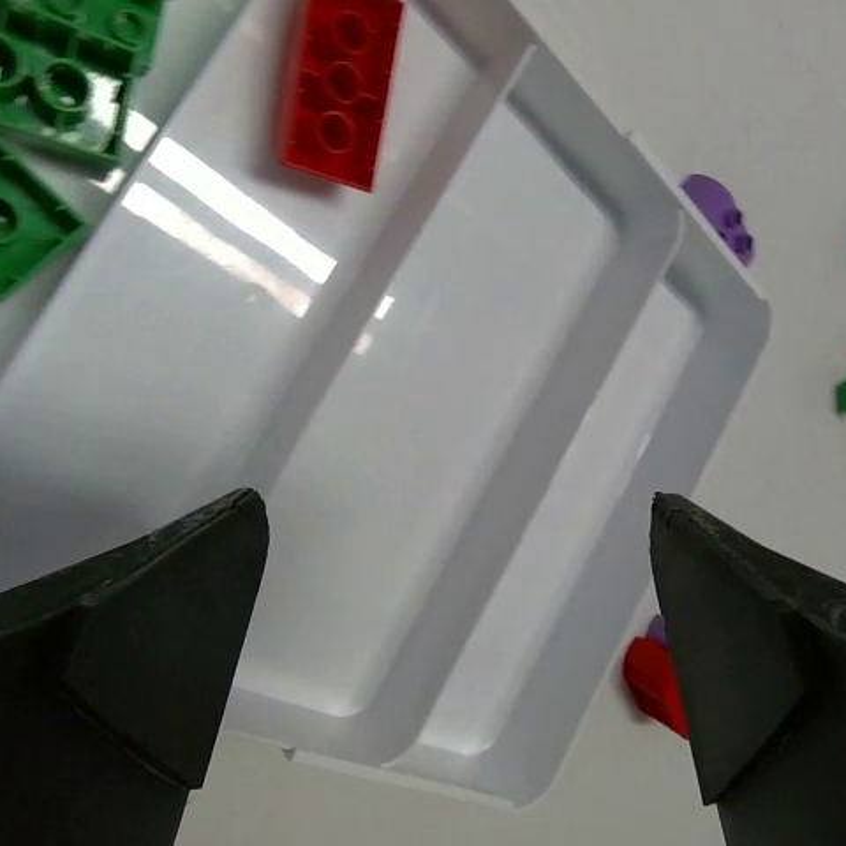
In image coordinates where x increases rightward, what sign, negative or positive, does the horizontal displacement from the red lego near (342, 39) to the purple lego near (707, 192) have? positive
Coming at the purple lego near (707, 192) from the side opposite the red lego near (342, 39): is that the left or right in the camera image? right
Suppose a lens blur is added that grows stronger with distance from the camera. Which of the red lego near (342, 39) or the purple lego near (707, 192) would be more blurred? the purple lego
